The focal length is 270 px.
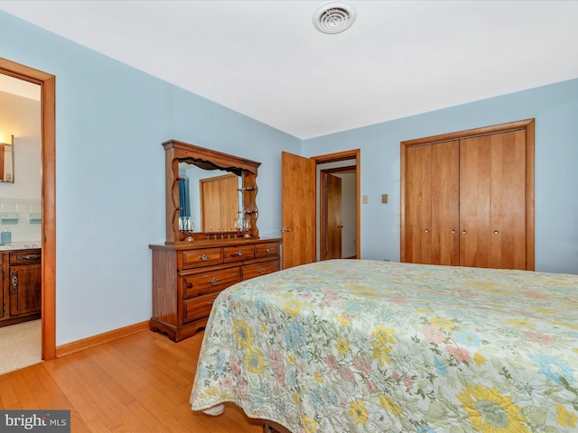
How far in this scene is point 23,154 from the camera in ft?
10.0

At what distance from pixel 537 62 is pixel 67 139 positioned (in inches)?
154

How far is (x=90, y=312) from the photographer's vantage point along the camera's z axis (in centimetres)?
213

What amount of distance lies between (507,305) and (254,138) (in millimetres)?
3205

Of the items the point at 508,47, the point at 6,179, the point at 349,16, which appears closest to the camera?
the point at 349,16

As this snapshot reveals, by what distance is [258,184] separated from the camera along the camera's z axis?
11.9 feet

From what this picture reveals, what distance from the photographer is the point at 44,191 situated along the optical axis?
76.1 inches

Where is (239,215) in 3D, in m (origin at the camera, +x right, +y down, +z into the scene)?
(-0.61, -0.02, 3.38)

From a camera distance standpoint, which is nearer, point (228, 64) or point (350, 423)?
point (350, 423)

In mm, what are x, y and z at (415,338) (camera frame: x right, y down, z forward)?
(382, 368, 818)

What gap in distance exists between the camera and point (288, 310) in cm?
107

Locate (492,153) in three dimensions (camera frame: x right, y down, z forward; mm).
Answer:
(2295, -707, 3062)

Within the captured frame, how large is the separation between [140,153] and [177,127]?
49 centimetres

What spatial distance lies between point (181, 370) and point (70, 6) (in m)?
2.47

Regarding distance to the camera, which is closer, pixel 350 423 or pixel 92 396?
pixel 350 423

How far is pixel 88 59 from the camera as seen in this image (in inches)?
84.2

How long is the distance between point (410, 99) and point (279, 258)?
240 cm

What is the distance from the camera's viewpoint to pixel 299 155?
14.1 ft

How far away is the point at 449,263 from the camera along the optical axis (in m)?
3.33

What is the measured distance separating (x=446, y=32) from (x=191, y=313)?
2959mm

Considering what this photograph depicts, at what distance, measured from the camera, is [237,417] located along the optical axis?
137 cm

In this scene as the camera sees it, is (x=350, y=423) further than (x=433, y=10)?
No

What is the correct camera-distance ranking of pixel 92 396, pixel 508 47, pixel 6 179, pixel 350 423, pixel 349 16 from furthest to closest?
pixel 6 179, pixel 508 47, pixel 349 16, pixel 92 396, pixel 350 423
